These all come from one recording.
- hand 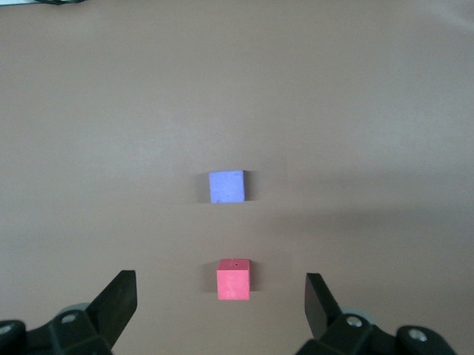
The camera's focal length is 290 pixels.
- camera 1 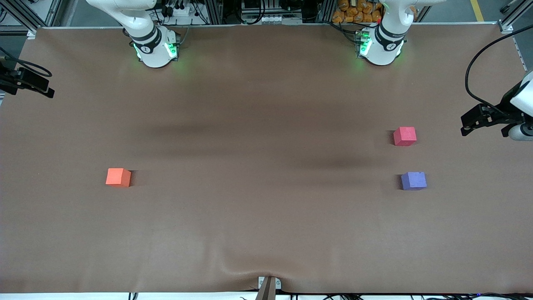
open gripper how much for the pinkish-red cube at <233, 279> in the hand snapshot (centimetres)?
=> 6.2
